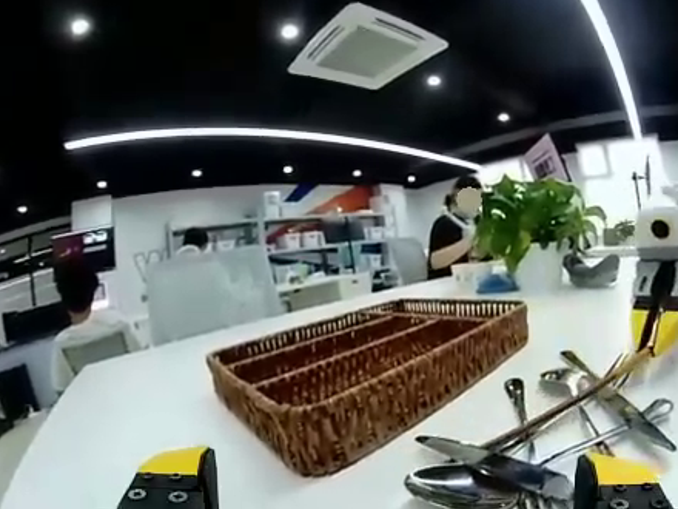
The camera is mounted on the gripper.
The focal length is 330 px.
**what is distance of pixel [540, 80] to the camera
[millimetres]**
2579

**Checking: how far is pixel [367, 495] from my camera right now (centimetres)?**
14.5

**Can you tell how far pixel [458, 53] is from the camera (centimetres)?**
234.5

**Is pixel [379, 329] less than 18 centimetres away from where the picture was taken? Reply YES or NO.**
NO

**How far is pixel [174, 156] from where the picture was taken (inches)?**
154.8

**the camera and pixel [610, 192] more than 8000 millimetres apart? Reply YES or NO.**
NO

